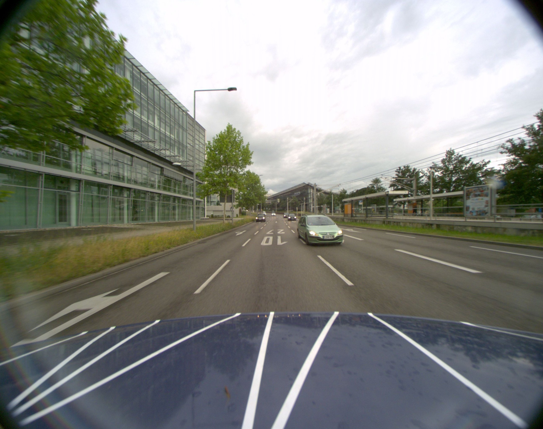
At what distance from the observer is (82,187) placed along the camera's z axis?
15562mm

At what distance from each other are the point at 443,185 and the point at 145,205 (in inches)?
1886

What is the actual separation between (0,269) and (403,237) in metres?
16.7

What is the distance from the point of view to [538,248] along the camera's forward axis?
727 centimetres

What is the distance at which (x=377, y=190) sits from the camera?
5648cm

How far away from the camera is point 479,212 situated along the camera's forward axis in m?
11.2

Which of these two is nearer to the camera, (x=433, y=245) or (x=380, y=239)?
(x=433, y=245)

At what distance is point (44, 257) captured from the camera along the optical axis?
5.37 metres

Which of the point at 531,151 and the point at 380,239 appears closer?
the point at 380,239

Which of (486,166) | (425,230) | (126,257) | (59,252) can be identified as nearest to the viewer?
(59,252)

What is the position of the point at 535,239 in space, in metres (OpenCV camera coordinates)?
(12.15, 1.04, 8.82)

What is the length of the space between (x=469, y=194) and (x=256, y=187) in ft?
118

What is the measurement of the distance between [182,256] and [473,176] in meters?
43.9

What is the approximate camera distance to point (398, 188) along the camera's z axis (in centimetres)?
4575

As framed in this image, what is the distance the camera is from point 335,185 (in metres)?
39.7

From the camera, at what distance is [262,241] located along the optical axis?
39.7 feet

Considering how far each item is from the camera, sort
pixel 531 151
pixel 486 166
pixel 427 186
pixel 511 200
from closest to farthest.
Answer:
pixel 531 151
pixel 511 200
pixel 486 166
pixel 427 186

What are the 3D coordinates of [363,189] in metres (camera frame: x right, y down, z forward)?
(32.40, -9.59, 67.75)

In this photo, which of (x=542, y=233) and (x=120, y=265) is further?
(x=542, y=233)

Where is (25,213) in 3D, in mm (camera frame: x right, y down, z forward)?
(-16829, -183, 13008)

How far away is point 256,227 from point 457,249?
20093 millimetres

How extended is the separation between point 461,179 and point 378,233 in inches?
1244

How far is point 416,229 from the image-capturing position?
1484cm
